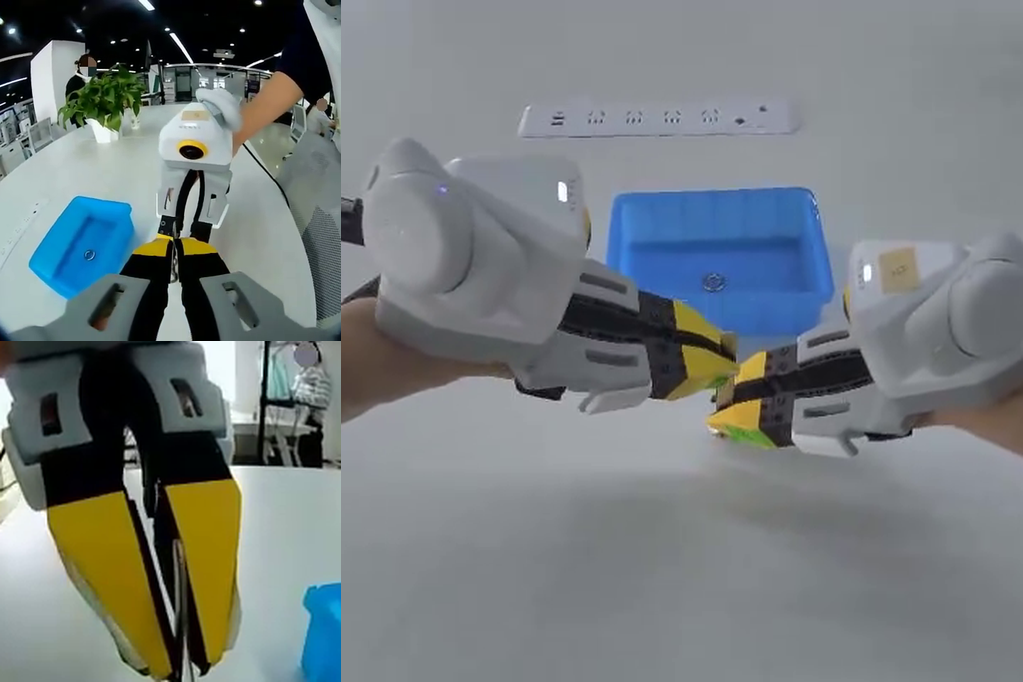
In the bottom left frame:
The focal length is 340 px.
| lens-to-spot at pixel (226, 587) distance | 79 mm. |
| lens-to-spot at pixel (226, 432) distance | 112 mm. |
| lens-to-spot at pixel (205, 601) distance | 77 mm. |
